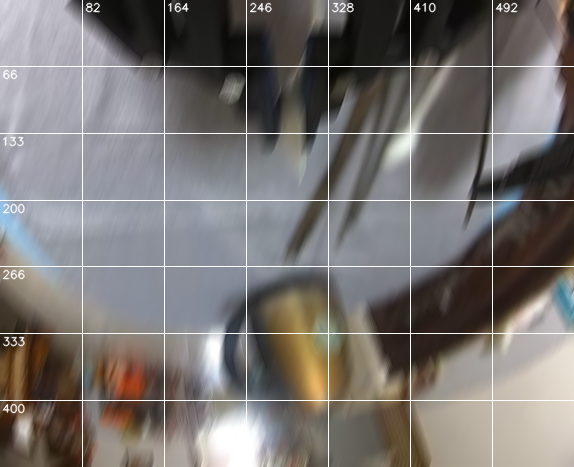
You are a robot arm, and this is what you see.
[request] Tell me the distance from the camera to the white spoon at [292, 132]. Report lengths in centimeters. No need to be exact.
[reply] 10
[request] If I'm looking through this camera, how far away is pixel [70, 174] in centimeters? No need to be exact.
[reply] 19
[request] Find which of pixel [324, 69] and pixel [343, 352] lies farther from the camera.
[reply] pixel [343, 352]
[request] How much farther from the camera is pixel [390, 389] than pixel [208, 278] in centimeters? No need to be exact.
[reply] 95
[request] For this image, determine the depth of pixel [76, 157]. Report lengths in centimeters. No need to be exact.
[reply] 18
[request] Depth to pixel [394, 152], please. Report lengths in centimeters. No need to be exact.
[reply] 26
